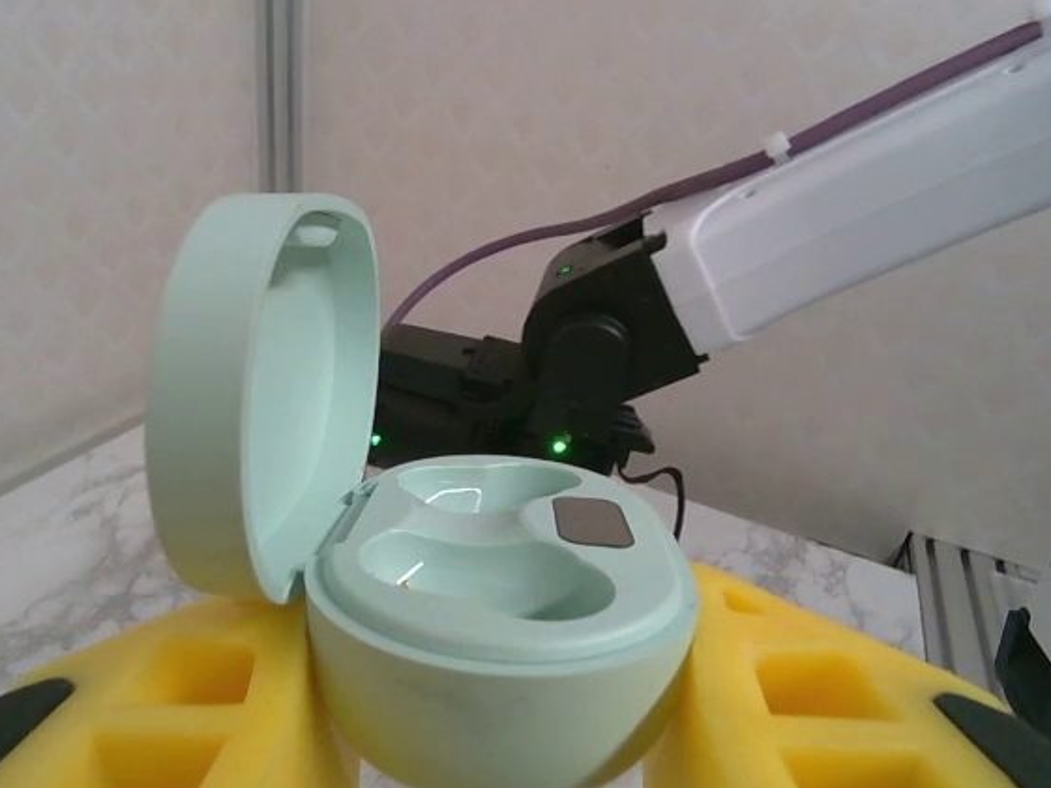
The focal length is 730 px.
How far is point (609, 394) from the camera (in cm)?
29.2
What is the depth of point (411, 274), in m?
0.820
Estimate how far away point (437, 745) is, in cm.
6.0
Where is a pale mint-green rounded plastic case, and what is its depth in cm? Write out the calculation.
Position in the image: (480, 631)
Edges: (167, 288), (630, 762)
Size in pixels = √((630 − 167)² + (762 − 288)²) = 663 px
Physical size ≈ 5.7 cm
Depth = focal length × physical size ÷ size in pixels = 730 × 5.7 ÷ 663 = 6.3 cm
